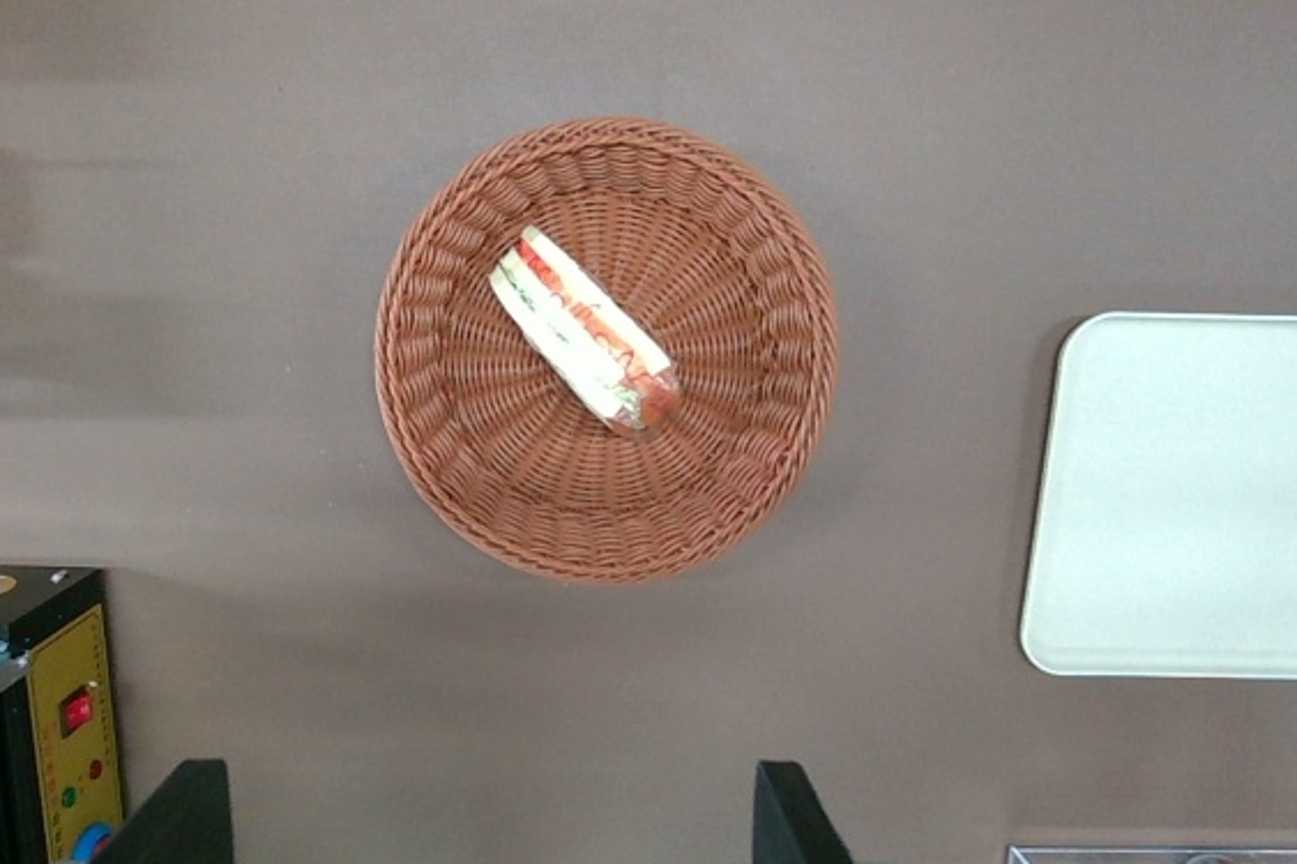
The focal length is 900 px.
Query: Out of the sandwich and the basket at (434, 455), which is the smaller object in actual size?
Result: sandwich
Query: In this photo, which way must the sandwich travel vertically to reach the tray at (1173, 503): up or down?
Result: down
Query: Moving the tray at (1173, 503) toward the sandwich: is that a move to the left or to the right in this view?
Result: left
Query: Could you check if the tray at (1173, 503) is to the left or right of the basket at (434, 455) in this image?
Result: right
